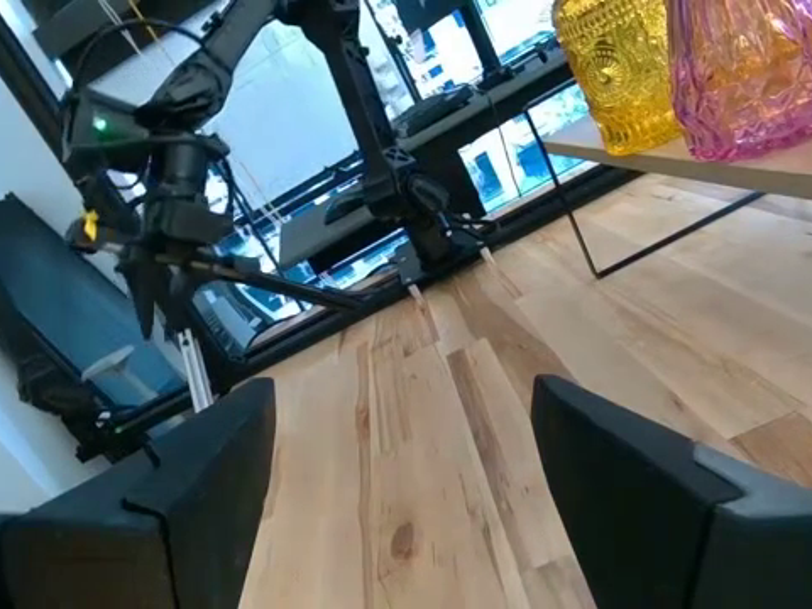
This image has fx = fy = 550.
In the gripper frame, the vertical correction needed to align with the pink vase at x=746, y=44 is 7.8 centimeters up.
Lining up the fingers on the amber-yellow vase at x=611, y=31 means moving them 13.6 centimeters to the right and 9.3 centimeters up.
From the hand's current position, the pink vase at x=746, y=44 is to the right.
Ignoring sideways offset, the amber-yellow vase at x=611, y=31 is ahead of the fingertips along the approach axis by 25.2 centimeters.
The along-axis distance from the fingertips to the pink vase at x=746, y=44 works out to 15.2 centimeters.
